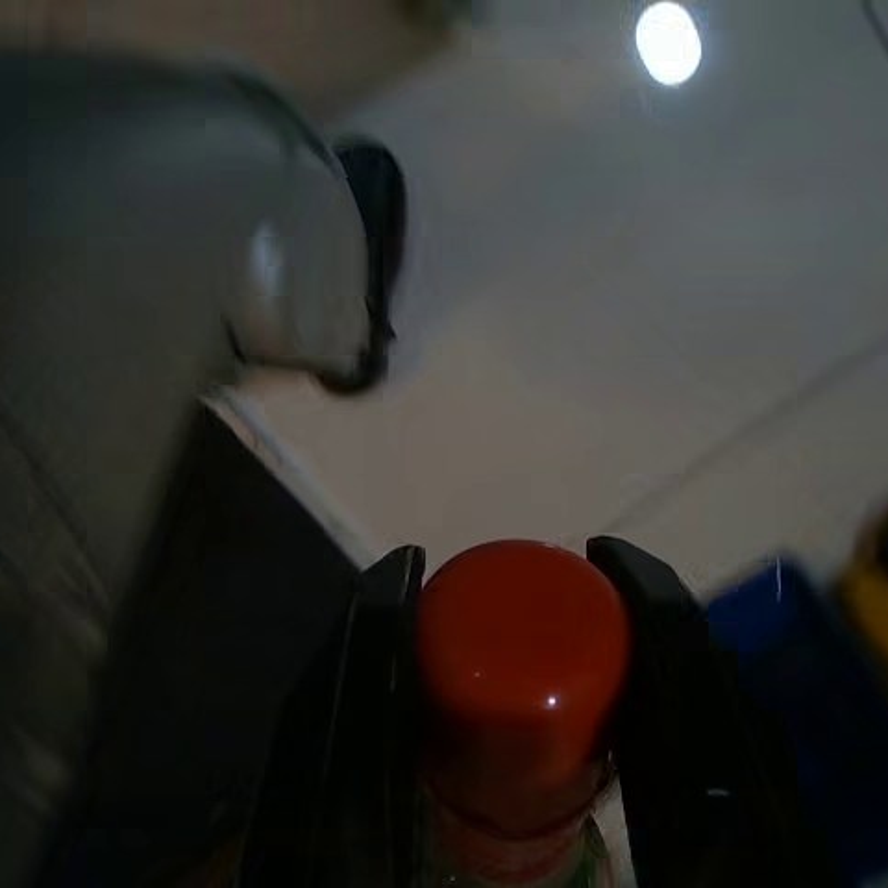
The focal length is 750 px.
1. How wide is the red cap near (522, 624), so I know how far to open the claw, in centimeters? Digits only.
2.0
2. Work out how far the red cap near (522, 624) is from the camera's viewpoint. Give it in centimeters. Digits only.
8.1
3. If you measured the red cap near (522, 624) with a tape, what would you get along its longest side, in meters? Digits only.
0.036
